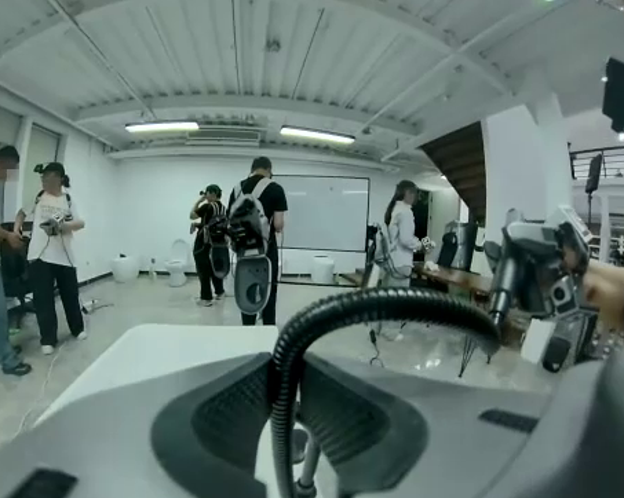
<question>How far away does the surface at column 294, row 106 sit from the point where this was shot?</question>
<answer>approx. 96.5 inches</answer>
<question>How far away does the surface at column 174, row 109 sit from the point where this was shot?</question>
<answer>approx. 81.8 inches</answer>
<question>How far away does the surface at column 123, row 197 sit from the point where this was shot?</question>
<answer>approx. 120.9 inches</answer>
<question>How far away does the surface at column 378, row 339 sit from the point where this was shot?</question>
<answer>approx. 76.9 inches</answer>
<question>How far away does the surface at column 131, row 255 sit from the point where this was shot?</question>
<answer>approx. 126.5 inches</answer>
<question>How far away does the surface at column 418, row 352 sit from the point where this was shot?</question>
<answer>approx. 67.1 inches</answer>
